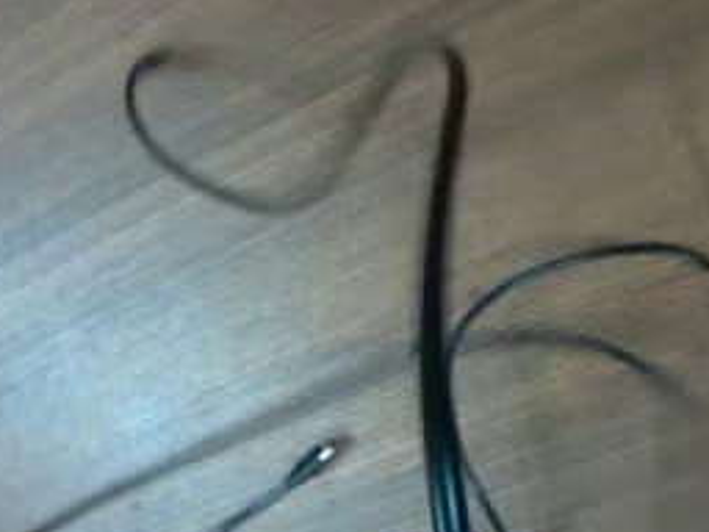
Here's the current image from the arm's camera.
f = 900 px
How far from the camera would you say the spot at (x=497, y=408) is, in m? Around 0.346 m.
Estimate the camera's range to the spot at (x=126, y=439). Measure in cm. 40.9 cm, roughly.
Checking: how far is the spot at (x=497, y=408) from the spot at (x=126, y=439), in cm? About 16.8 cm apart.
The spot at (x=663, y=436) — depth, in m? It's about 0.323 m away.
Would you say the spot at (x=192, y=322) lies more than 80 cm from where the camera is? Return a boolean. False
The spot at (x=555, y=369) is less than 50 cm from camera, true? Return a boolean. True
